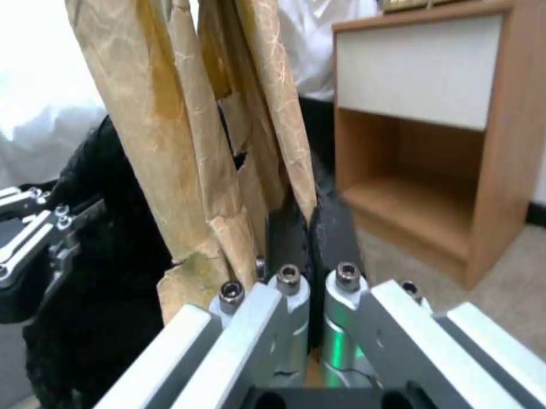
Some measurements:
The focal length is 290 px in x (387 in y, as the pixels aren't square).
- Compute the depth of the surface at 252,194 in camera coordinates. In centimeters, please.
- It's about 14.2 cm away.
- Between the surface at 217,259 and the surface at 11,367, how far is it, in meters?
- About 0.664 m apart.
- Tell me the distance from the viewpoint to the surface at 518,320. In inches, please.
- That's 21.9 in.
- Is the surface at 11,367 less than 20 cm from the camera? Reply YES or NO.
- NO
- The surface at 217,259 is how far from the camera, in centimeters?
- Estimated at 13.1 cm.
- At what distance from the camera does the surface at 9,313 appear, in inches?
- Roughly 7.4 in.
